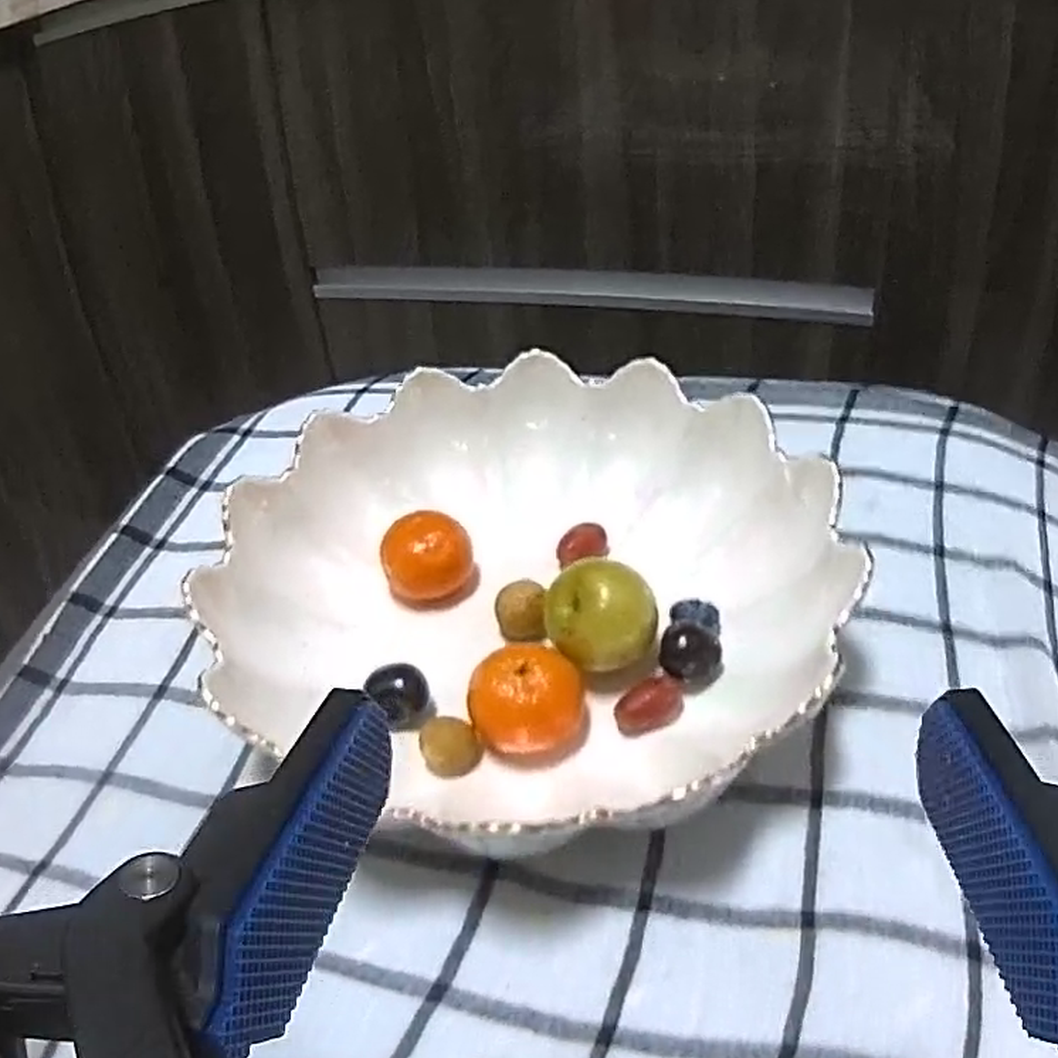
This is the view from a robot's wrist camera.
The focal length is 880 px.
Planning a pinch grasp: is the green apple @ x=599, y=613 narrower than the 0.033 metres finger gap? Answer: No
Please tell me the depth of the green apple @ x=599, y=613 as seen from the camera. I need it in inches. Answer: 13.7 inches
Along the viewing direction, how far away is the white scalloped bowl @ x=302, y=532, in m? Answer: 0.401 metres
